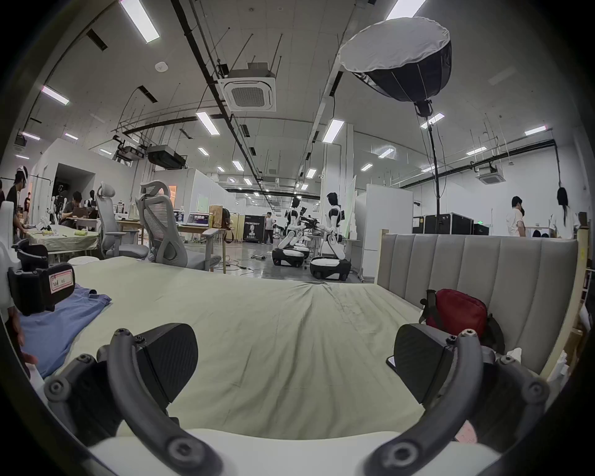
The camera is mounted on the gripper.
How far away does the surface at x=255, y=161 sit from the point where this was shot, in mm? 7570 mm
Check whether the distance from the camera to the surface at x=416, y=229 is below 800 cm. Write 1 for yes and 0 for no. 1
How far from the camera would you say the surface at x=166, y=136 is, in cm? 498.6 cm
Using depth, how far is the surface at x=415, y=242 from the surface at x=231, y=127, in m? 5.130 m
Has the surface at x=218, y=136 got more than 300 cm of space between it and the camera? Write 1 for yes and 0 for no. 1
